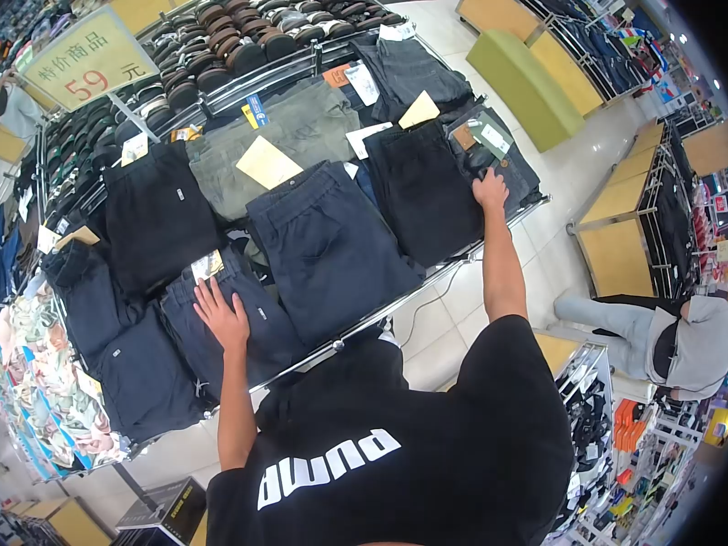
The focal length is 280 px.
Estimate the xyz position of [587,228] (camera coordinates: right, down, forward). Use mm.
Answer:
(1663, -321, 1548)

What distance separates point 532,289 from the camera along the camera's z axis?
158.4cm

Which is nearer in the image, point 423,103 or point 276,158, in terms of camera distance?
point 276,158

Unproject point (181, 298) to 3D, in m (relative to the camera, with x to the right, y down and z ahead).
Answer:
(-0.404, 0.058, 0.522)

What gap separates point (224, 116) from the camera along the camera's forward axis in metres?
0.65

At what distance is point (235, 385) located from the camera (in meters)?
0.45

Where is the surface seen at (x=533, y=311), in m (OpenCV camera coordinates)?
(1.137, 0.250, 1.602)

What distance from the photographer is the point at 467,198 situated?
2.190ft

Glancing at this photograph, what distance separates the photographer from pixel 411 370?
59.11 inches

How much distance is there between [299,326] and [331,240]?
0.653 ft

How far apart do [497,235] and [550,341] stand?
58.79 inches

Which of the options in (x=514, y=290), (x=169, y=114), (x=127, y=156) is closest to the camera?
(x=514, y=290)

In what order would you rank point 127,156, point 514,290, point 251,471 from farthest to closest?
point 127,156 → point 514,290 → point 251,471

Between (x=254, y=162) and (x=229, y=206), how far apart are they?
0.447 ft

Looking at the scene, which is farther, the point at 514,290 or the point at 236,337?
the point at 236,337

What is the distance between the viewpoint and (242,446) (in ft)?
1.15

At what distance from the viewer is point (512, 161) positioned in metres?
0.68

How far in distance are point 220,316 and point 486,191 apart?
647 millimetres

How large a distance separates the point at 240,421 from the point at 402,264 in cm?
46.9

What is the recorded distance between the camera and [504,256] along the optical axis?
447 mm

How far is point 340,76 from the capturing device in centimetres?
63.1

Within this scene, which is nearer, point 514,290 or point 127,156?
point 514,290

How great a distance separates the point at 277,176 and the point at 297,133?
0.412 ft
